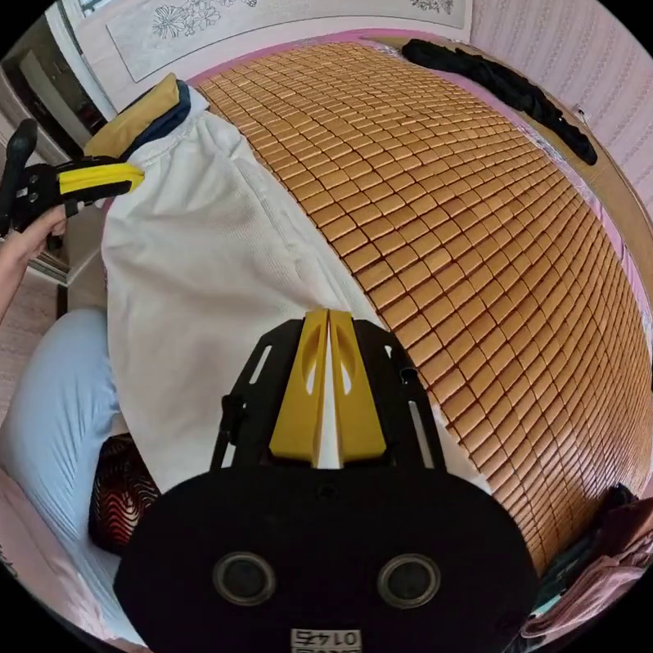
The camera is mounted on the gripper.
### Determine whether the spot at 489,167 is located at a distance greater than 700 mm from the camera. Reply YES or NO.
NO

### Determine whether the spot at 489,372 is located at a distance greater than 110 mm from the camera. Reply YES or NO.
YES

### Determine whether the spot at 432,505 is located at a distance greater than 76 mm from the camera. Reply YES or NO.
NO

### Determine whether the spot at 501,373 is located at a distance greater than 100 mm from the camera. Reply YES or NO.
YES

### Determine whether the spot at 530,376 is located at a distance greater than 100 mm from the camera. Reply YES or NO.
YES

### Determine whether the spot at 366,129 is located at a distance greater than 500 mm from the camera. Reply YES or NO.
NO

